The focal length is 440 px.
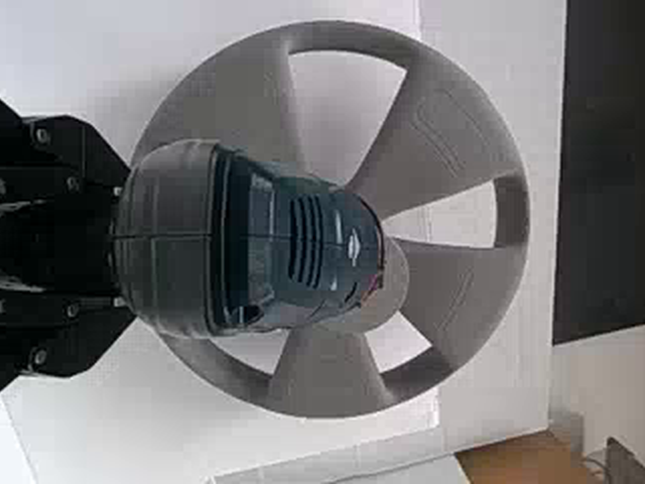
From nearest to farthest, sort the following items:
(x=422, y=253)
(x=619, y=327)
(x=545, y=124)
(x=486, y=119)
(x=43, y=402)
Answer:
1. (x=486, y=119)
2. (x=422, y=253)
3. (x=43, y=402)
4. (x=545, y=124)
5. (x=619, y=327)

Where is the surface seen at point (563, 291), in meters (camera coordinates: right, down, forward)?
(0.668, 0.137, 1.204)

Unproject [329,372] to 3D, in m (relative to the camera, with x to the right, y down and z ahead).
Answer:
(0.005, 0.099, 0.331)

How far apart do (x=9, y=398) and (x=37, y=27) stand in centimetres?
29.7

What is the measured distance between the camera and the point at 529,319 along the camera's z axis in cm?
114.6

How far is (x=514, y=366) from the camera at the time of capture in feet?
3.851

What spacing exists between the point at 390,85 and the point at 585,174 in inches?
38.15

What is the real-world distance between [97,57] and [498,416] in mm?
1270

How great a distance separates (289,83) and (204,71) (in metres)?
0.056

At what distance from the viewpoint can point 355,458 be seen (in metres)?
1.147

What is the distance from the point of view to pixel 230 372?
340 mm

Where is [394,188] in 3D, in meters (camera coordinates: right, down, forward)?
(0.049, -0.036, 0.299)

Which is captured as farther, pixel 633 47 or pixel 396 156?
pixel 633 47

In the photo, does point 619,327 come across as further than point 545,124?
Yes

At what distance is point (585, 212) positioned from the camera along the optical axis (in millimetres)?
1144

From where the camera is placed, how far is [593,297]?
1.236 m

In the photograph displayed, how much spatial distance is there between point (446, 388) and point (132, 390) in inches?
37.17

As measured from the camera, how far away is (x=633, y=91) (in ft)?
3.531

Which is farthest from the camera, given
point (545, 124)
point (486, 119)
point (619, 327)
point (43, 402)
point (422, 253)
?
point (619, 327)

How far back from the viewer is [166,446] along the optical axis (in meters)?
0.407

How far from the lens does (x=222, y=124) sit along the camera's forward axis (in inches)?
10.87

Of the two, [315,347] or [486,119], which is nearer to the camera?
[486,119]

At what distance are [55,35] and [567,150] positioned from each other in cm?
111.2
